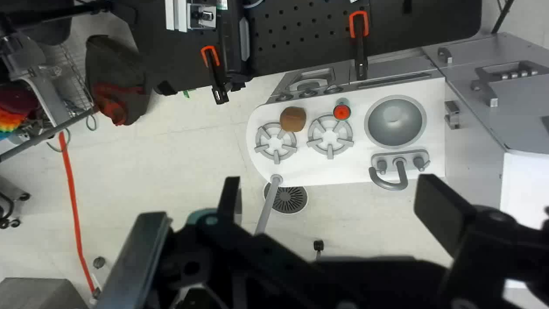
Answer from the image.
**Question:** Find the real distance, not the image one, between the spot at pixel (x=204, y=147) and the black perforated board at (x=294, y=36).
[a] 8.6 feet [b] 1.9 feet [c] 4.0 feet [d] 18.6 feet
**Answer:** c

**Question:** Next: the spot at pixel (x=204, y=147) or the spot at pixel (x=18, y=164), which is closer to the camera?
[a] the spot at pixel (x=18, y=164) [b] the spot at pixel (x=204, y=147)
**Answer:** b

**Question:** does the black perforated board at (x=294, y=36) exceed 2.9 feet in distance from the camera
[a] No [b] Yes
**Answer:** a

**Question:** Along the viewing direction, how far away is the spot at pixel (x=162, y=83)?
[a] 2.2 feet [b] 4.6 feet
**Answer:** a

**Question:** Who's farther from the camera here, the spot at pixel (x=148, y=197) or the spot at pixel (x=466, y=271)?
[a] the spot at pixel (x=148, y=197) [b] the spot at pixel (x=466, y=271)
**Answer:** a

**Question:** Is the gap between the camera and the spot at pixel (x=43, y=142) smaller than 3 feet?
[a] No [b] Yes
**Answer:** a

